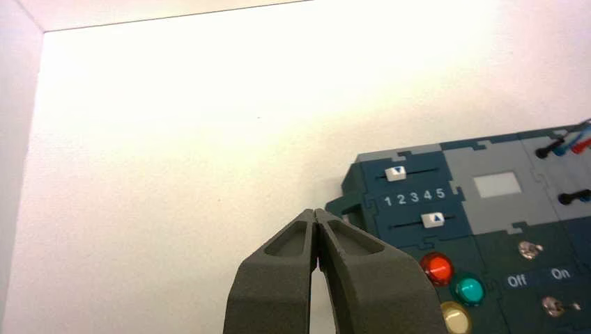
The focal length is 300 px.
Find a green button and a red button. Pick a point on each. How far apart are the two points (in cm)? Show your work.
Green button: pixel (468, 290), depth ≈ 28.2 cm
Red button: pixel (438, 268), depth ≈ 29.0 cm
Offset across the image ≈ 3.1 cm
Depth offset = 29.0 - 28.2 = 0.8 cm
Straight-line distance = sqrt(offset across the image^2 + depth offset^2) = sqrt(3.1^2 + 0.8^2) = 3.2 cm
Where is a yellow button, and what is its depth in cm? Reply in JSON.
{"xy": [456, 318], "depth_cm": 27.6}
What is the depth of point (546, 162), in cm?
34.4
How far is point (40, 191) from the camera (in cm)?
40.9
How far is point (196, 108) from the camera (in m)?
0.462
